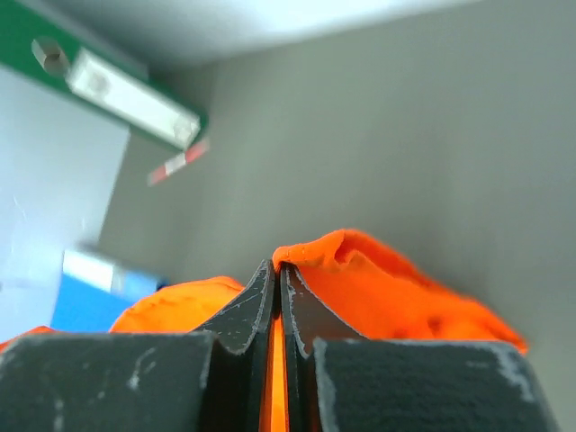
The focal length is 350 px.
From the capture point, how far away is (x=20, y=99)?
62.3 centimetres

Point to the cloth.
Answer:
(396, 288)

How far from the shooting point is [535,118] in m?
0.33

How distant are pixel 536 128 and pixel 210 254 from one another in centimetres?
41.5

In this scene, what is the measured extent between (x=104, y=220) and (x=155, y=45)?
34.9 centimetres

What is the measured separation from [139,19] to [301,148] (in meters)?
0.36

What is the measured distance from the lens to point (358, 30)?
0.47 meters

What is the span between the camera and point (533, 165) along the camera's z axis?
0.32 m

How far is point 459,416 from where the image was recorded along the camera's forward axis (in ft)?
0.10

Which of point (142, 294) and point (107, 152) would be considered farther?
point (107, 152)

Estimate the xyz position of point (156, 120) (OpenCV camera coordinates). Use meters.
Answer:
(-0.196, -0.147, 0.522)

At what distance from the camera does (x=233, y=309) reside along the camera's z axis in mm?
92

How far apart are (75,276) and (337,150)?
1.857 ft

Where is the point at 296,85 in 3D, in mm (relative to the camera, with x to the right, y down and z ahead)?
(12, -189, 501)

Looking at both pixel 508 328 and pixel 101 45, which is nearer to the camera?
pixel 508 328

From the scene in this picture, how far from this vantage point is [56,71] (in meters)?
0.41

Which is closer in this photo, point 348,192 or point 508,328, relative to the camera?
point 508,328

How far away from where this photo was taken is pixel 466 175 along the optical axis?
34.6 cm
